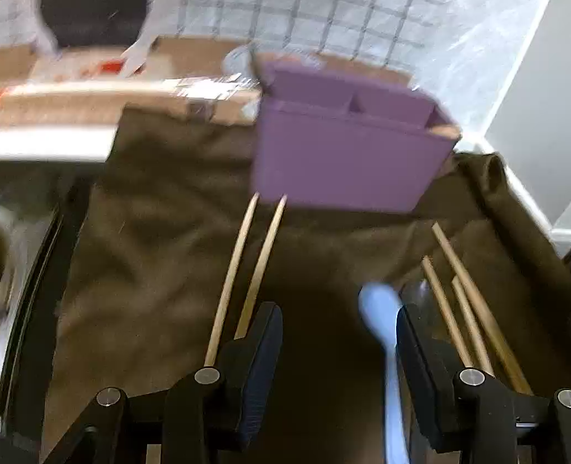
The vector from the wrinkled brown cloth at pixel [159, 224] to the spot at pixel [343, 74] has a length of 9 inches.
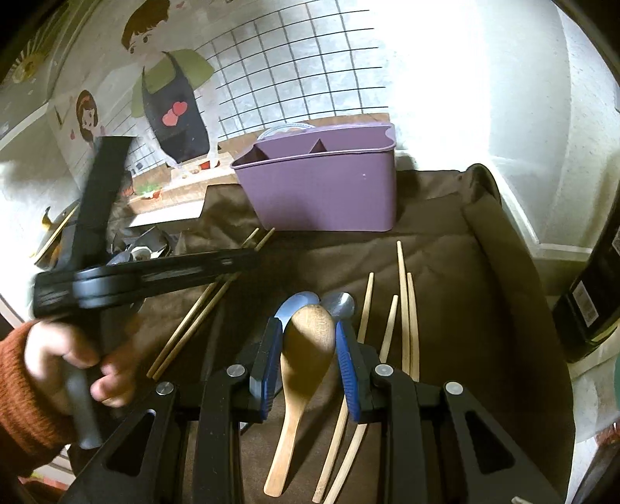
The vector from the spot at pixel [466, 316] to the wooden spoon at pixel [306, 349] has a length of 6 inches.
